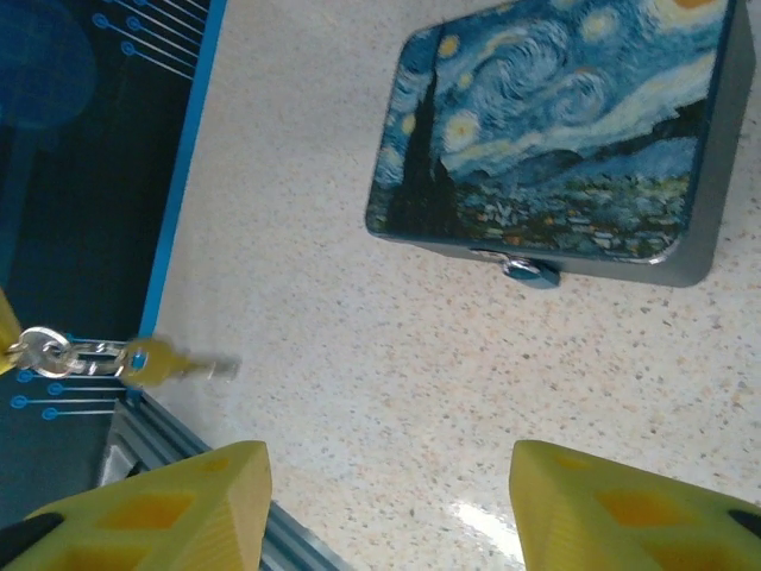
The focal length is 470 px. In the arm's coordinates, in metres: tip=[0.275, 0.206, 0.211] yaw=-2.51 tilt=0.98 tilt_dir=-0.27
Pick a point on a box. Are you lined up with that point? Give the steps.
Box: pixel (559, 131)
Where the gripper would land if lowered vertically: (652, 427)
Offset right in the image ≈ 0.000 m
Offset up in the image ≈ 0.130 m
Image right, in the arm's axes = (cos(yaw), sin(yaw)) = (cos(-2.51), sin(-2.51)) = (-0.807, -0.590)
Image up, in the arm's axes = (-sin(yaw), cos(yaw)) = (0.590, -0.807)
Move = offset right × image right + offset up × image up = 0.000 × (-0.807, -0.590) + 0.130 × (0.590, -0.807) = (0.077, -0.105) m
New position = tip + move = (0.275, 0.206) + (0.077, -0.105) = (0.352, 0.101) m
Length of the move = √(0.077² + (-0.105)²) = 0.130 m
Lined up (within 0.02 m)? 0.130 ≥ 0.02, so no
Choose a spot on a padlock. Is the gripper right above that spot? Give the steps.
Padlock: pixel (529, 271)
Where the gripper would land if lowered vertically: (652, 427)
Offset right in the image ≈ -0.043 m
Offset up in the image ≈ 0.083 m
Image right, in the arm's axes = (cos(yaw), sin(yaw)) = (cos(-2.51), sin(-2.51)) = (-0.807, -0.590)
Image up, in the arm's axes = (-sin(yaw), cos(yaw)) = (0.590, -0.807)
Move = offset right × image right + offset up × image up = -0.043 × (-0.807, -0.590) + 0.083 × (0.590, -0.807) = (0.084, -0.042) m
New position = tip + move = (0.275, 0.206) + (0.084, -0.042) = (0.359, 0.164) m
Length of the move = √(0.084² + (-0.042)²) = 0.094 m
Lined up (within 0.02 m)? 0.094 ≥ 0.02, so no
